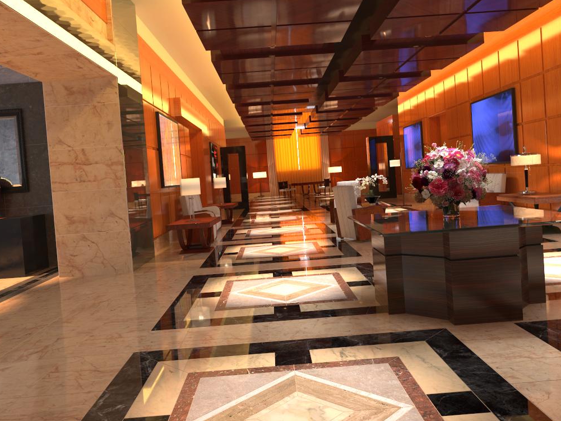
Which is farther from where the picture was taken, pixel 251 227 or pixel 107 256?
pixel 251 227

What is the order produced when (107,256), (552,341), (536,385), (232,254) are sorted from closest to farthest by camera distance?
(536,385), (552,341), (107,256), (232,254)

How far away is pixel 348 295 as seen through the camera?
15.9 ft

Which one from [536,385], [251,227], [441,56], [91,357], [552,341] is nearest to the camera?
[536,385]

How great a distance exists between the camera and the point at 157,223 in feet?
29.3

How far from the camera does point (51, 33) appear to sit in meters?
4.75

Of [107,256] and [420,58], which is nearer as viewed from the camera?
[107,256]

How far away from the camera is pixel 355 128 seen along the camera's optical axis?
3119 centimetres

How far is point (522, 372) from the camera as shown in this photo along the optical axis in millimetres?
2851

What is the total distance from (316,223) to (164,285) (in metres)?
6.43

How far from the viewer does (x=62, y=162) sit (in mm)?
6905

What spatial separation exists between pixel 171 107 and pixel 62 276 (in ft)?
16.7

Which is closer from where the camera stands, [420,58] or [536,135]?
[536,135]

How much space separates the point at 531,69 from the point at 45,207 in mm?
8716

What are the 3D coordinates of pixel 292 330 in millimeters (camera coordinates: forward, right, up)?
(3909, 96, -933)

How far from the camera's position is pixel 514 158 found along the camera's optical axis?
8154 millimetres

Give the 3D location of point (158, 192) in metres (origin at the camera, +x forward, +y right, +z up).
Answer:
(9.23, -2.27, 0.35)

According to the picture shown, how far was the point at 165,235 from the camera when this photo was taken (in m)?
9.73

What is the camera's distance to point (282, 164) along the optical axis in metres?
31.1

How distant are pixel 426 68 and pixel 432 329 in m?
8.12

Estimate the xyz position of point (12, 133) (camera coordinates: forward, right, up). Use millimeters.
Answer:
(7872, -4271, 1224)

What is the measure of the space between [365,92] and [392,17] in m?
6.64

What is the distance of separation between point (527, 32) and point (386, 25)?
11.5ft
